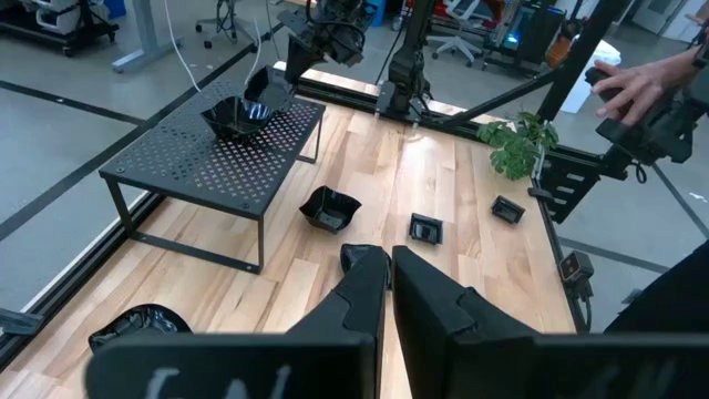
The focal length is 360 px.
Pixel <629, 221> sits 235.4 centimetres from the camera.
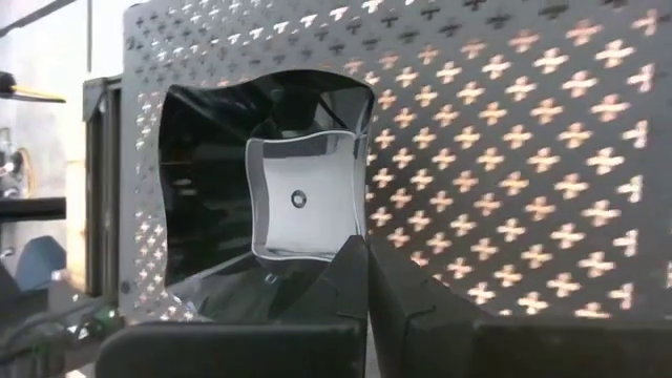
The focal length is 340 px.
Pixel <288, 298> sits 13.0 centimetres from the camera.
